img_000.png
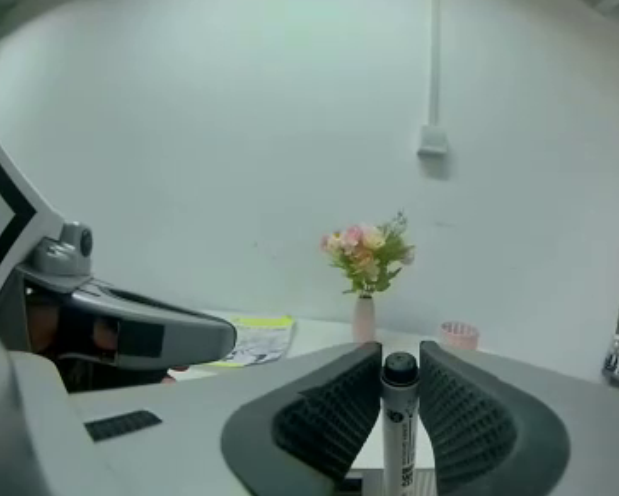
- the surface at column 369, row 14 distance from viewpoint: 71 centimeters
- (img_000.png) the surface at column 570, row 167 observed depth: 63 centimeters
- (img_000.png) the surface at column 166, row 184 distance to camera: 88 centimeters
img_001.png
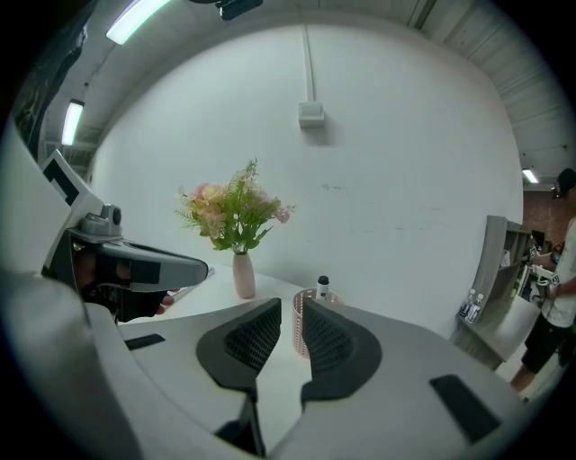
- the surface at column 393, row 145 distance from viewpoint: 39 centimeters
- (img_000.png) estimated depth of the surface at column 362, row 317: 62 centimeters
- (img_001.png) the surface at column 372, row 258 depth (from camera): 46 centimeters
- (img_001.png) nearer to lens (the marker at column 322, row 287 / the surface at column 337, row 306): the surface at column 337, row 306
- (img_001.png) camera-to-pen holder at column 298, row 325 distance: 19 centimeters
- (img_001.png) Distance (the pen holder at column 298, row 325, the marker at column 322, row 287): 8 centimeters
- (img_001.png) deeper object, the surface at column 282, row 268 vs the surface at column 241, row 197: the surface at column 282, row 268
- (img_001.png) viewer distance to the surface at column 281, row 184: 47 centimeters
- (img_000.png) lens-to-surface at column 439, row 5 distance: 65 centimeters
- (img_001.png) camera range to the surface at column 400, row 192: 41 centimeters
